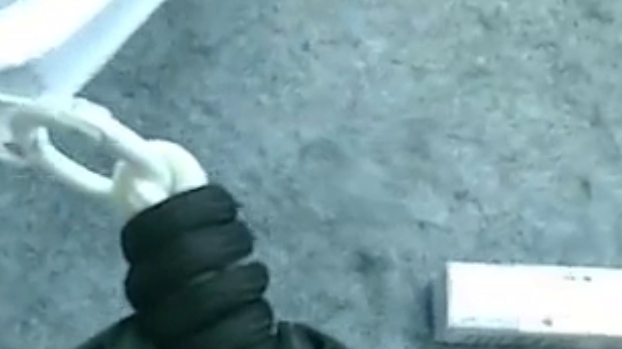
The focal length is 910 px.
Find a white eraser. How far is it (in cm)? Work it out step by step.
Location: (570, 303)
Opposite edges: (567, 344), (570, 267)
Size in the image = √((570 - 567)² + (344 - 267)²) = 77 px
True size ≈ 1.8 cm
Depth = focal length × true size / size in the image = 910 × 1.8 / 77 = 21.3 cm
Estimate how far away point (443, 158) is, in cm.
23.8
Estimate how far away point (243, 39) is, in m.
0.245
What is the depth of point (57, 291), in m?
0.222
